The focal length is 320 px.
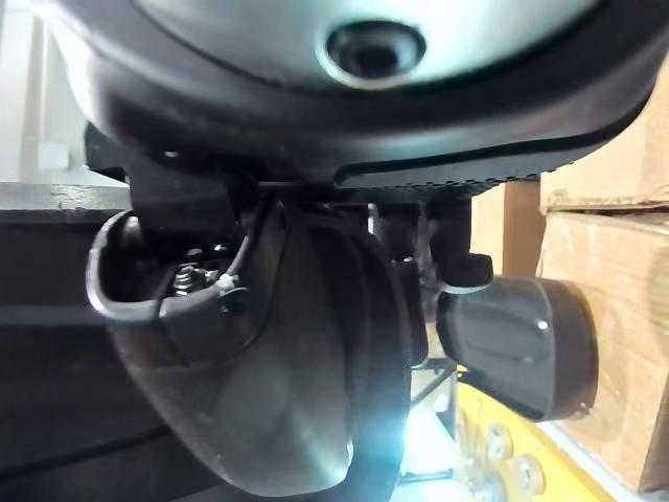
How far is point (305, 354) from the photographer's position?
0.071m

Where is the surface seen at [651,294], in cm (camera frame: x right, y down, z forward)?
(23.0, 2.6, 22.9)

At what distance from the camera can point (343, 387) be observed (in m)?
0.084

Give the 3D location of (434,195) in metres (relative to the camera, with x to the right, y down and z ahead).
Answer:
(0.027, -0.018, 0.090)

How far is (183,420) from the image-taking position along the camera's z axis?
0.061 m

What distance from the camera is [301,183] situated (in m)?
0.067

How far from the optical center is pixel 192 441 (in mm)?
64

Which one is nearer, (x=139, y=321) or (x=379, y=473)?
(x=139, y=321)

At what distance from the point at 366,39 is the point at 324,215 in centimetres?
4.9

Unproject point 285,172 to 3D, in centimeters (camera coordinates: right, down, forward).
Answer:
(-1.1, -1.7, 6.2)

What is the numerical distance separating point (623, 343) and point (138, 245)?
0.332 m

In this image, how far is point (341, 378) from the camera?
8.2 centimetres

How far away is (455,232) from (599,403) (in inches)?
10.41

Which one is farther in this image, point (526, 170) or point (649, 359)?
point (649, 359)

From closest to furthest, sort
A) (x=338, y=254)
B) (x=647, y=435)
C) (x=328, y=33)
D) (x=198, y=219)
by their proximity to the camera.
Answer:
(x=328, y=33)
(x=198, y=219)
(x=338, y=254)
(x=647, y=435)

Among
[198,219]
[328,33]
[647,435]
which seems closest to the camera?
[328,33]

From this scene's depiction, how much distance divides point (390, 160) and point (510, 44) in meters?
0.024

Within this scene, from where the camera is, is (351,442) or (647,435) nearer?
(351,442)

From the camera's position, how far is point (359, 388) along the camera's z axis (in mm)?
91

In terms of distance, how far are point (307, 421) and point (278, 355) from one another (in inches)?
0.80

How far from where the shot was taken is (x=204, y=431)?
63 millimetres

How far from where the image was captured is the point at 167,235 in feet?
0.212
